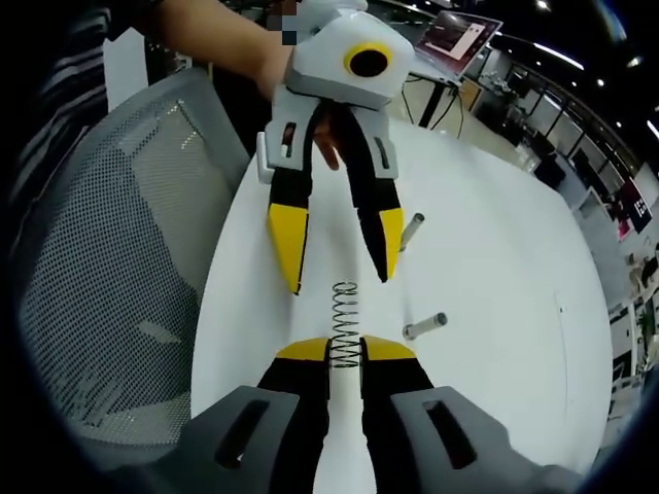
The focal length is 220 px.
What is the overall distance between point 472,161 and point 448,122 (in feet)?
9.96

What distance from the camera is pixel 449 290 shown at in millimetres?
233

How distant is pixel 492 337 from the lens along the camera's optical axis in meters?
0.20

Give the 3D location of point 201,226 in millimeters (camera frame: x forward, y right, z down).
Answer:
(223, -162, -21)

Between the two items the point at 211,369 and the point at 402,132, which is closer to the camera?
the point at 211,369

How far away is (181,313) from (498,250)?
0.45 m

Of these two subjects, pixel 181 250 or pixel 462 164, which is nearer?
pixel 181 250

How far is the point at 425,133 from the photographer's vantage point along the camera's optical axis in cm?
46.6

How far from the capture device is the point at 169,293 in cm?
16.7

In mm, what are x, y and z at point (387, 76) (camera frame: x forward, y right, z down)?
(105, 32, -106)

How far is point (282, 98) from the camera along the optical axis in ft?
0.38

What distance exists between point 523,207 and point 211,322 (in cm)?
65.1

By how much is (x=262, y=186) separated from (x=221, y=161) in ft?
0.24

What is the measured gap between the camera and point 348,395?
15.7cm

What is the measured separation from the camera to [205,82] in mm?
186

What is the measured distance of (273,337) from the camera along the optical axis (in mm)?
176
